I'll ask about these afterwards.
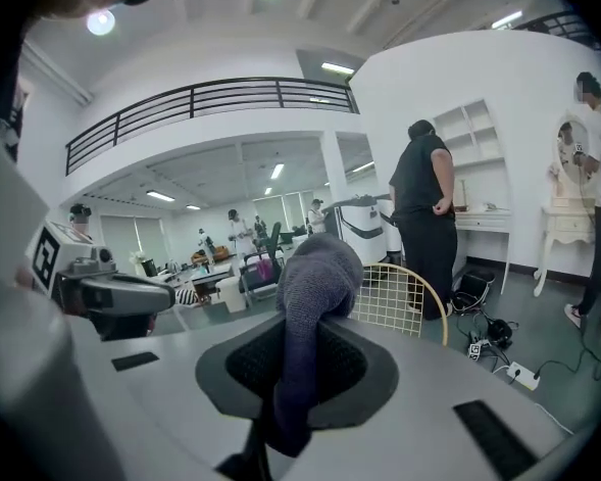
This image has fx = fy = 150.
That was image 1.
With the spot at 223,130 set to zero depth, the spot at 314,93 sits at 0.51m.
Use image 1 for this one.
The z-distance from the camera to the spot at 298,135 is 2.36m.
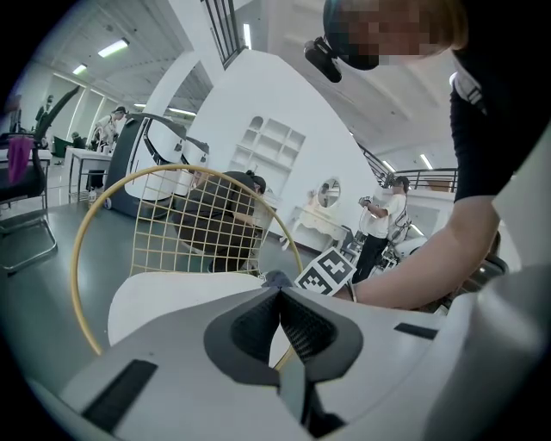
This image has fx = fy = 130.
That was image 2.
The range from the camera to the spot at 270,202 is 1.80m.
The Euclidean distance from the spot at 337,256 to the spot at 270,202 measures 1.62m.
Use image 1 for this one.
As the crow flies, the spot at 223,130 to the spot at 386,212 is 2.67m.
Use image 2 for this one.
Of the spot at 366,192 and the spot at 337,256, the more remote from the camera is the spot at 366,192.
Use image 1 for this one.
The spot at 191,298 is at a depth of 2.21m.
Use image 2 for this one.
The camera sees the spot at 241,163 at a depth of 2.02m.
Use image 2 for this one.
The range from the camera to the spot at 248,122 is 1.85m.
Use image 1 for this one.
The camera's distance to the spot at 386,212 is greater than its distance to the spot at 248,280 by 0.47m.
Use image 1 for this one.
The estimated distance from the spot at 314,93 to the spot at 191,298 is 4.43m.
